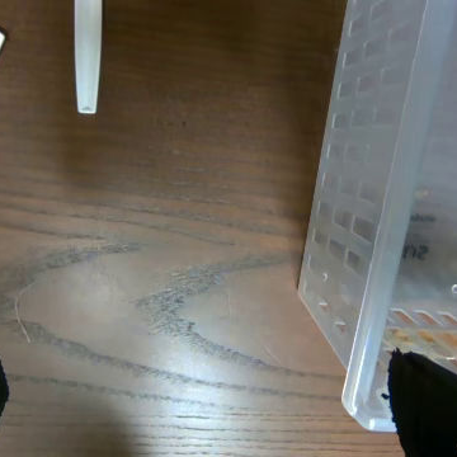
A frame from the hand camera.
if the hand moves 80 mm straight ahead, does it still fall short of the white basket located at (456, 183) Yes.
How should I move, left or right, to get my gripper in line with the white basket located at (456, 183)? Right.
